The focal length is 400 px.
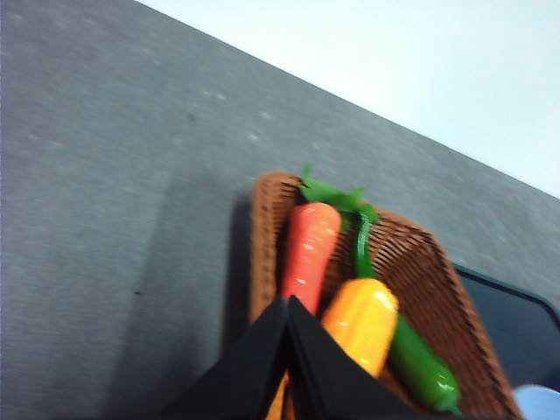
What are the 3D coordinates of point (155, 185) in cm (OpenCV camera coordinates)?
(-12.0, -2.2, 35.2)

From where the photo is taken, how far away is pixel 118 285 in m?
0.27

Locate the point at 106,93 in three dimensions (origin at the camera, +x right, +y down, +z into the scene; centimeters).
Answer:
(-19.2, -12.1, 41.5)

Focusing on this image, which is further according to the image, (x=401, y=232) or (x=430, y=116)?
(x=430, y=116)

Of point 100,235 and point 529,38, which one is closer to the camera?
point 100,235

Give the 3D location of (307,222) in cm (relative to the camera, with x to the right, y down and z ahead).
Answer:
(1.3, 1.0, 30.4)

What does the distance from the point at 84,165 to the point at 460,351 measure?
33.5 cm

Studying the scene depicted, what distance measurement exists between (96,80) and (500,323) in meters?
0.51

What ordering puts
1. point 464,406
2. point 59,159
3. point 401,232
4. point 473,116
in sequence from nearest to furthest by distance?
point 464,406 → point 59,159 → point 401,232 → point 473,116

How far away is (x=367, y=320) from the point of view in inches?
10.41

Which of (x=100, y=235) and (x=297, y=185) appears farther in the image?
(x=297, y=185)

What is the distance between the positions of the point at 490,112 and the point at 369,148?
1.073ft

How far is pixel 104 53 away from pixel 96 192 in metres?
0.24

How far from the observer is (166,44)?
1.868ft

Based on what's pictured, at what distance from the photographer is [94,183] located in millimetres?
321

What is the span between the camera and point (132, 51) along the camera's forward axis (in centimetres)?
50.8

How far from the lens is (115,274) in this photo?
27.1 cm

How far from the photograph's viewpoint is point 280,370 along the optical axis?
3.97 inches

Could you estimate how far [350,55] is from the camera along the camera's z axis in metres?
0.71

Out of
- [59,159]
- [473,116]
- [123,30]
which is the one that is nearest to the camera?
[59,159]

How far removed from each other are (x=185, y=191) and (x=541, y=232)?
0.68m

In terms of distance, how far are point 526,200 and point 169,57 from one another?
2.446ft

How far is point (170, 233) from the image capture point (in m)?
0.32
